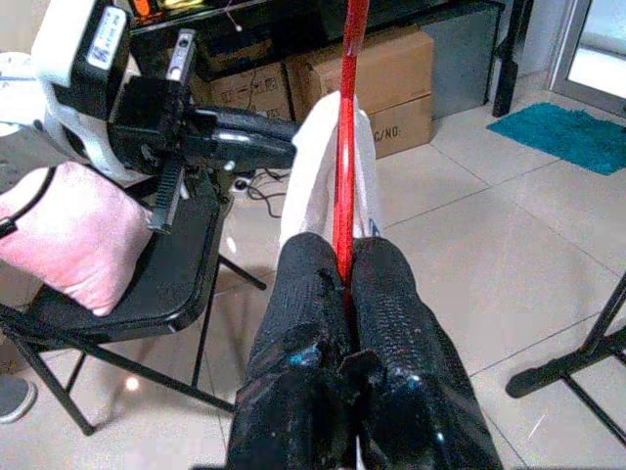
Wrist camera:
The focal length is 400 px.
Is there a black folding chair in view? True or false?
true

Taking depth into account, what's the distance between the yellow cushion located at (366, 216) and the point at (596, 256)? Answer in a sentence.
I can't tell, because I don't see any yellow cushion.

